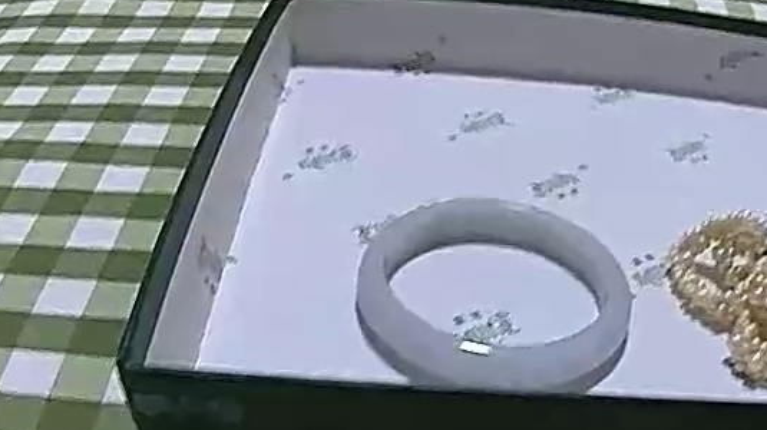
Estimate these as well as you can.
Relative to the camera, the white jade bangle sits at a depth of twenty centimetres.
